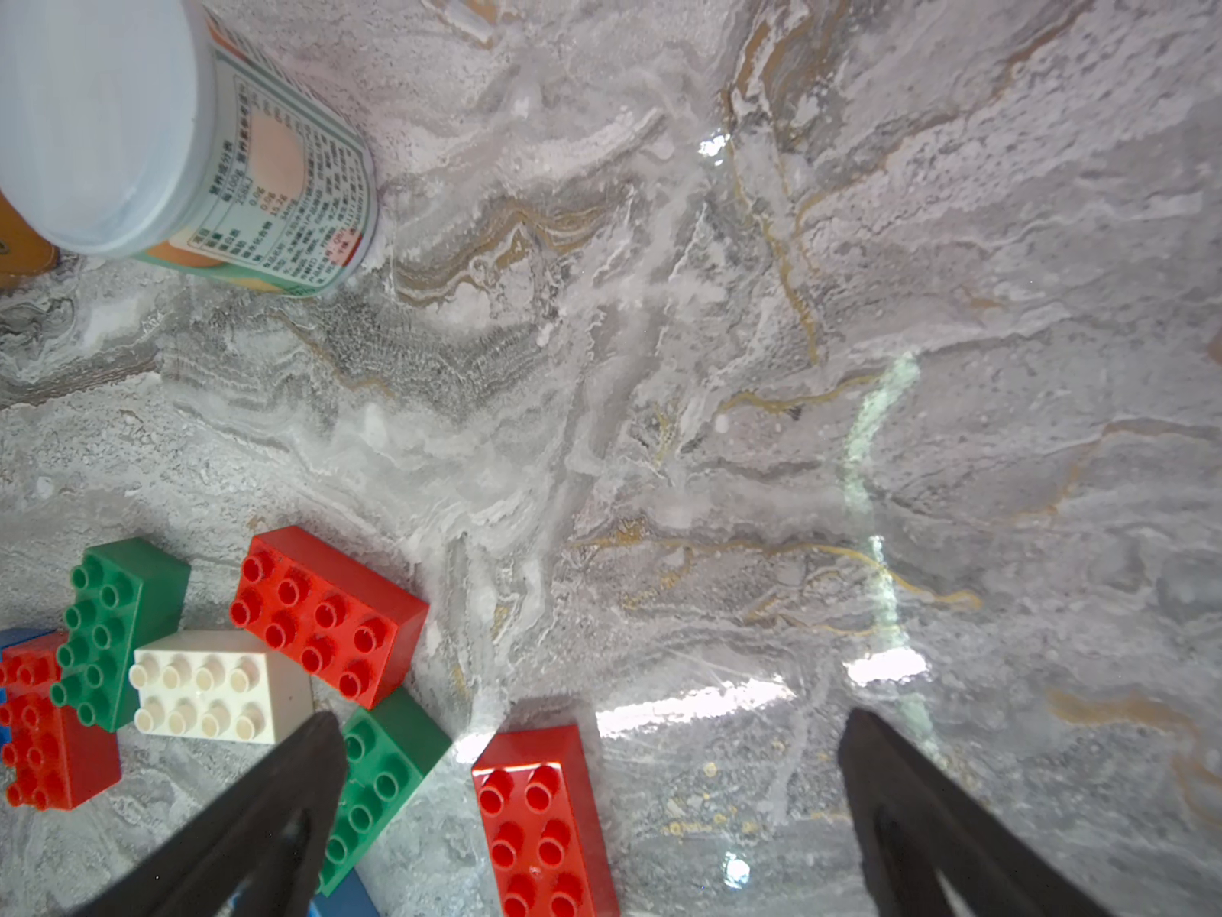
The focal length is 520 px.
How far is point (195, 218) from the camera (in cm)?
13.1
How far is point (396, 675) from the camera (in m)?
0.182
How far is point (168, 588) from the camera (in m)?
0.208
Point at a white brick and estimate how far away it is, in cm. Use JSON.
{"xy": [217, 685], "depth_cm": 18.8}
